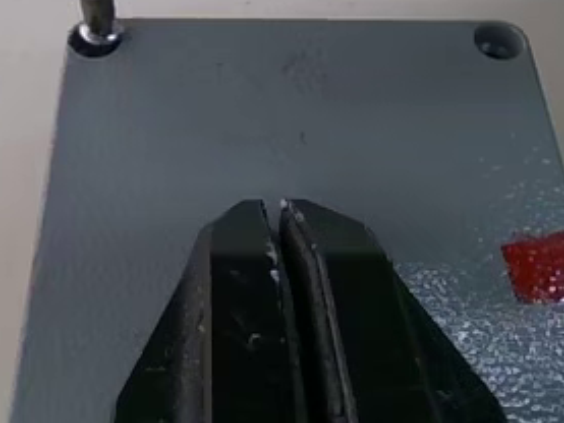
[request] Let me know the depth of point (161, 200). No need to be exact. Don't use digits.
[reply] Ten centimetres.
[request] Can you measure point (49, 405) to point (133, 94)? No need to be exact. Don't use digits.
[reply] Five centimetres.
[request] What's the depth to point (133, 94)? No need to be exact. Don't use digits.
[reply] Eleven centimetres.
